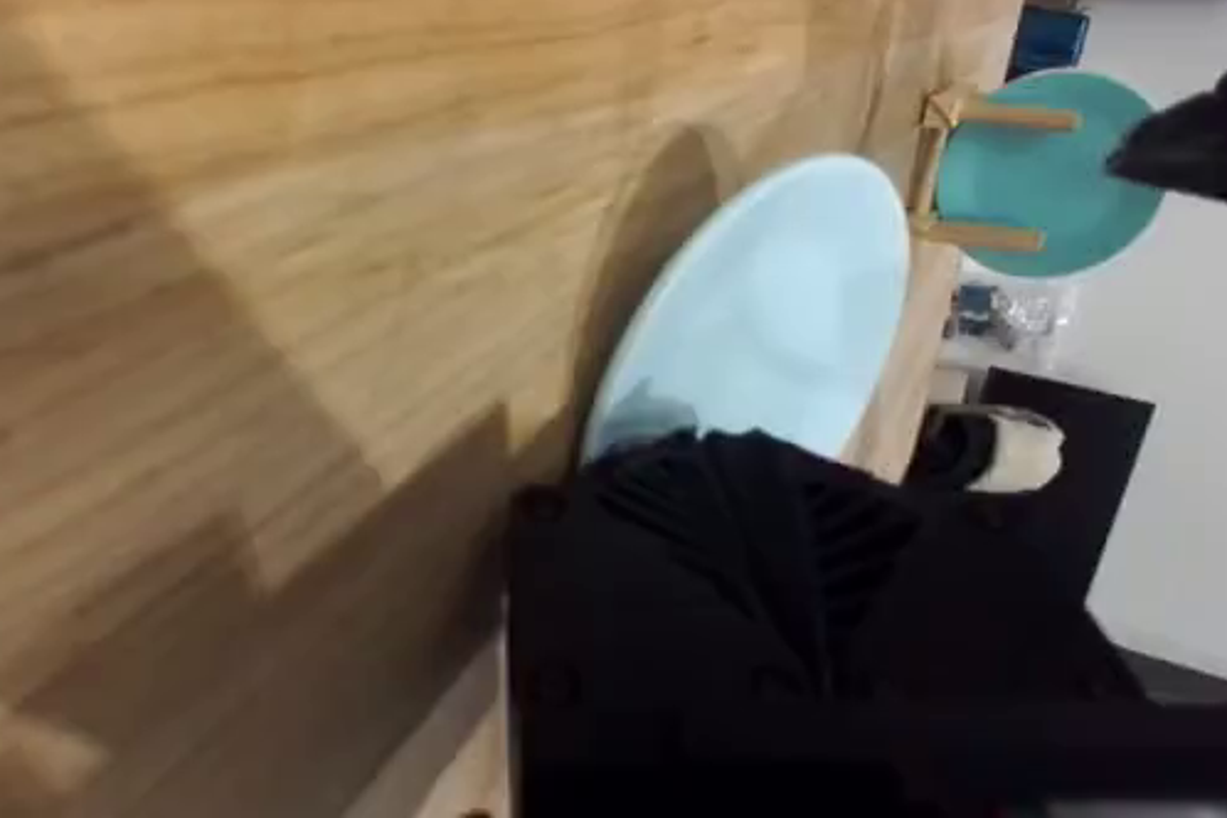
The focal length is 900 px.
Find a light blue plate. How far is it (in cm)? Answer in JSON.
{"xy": [1023, 178], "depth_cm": 51.1}
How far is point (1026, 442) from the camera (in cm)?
157.6
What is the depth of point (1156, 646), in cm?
204.0
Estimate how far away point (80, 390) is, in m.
0.08
